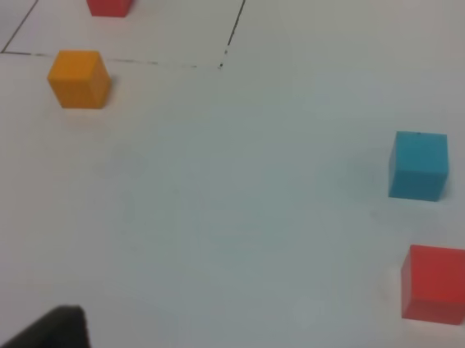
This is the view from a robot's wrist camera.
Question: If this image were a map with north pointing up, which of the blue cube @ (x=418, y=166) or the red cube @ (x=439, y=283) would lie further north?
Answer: the blue cube

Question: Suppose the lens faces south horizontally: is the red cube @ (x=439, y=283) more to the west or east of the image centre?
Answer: west

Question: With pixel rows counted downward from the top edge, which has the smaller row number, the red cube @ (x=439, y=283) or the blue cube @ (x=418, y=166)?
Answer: the blue cube

